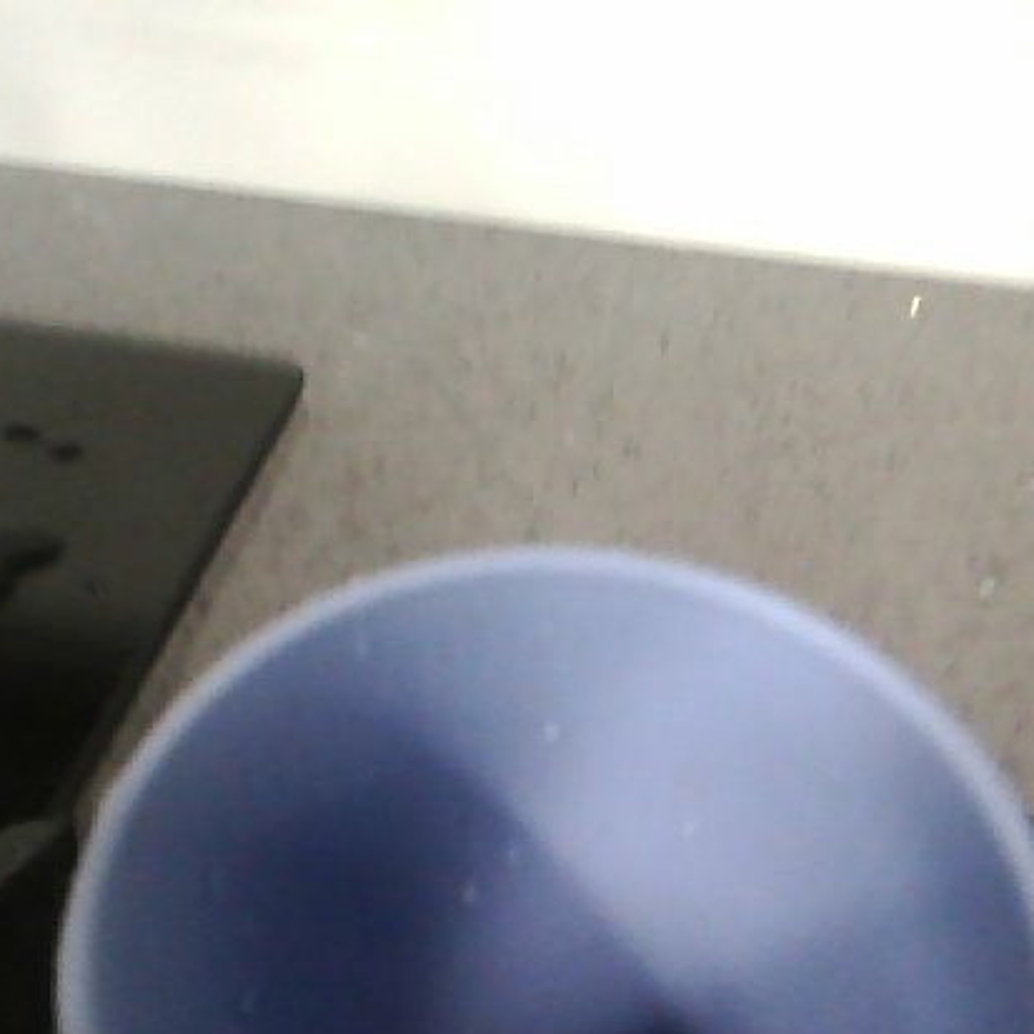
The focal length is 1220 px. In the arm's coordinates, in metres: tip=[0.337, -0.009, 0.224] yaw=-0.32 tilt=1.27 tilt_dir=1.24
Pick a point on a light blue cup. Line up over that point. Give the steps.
Light blue cup: pixel (574, 877)
Where the gripper would land: (550, 929)
Gap right in the image ≈ 0.002 m
Gap up in the image ≈ 0.004 m
Image right, in the arm's axes = (cos(yaw), sin(yaw)) = (cos(-0.32), sin(-0.32)) = (0.949, -0.315)
Image up, in the arm's axes = (-sin(yaw), cos(yaw)) = (0.315, 0.949)
Move = gap right × image right + gap up × image up = 0.002 × (0.949, -0.315) + 0.004 × (0.315, 0.949) = (0.003, 0.003) m
Target = tip + move = (0.337, -0.009) + (0.003, 0.003) = (0.340, -0.006) m
Length of the move = √(0.003² + 0.003²) = 0.004 m
Already lined up (within 0.02 m)? 0.004 < 0.02, so yes
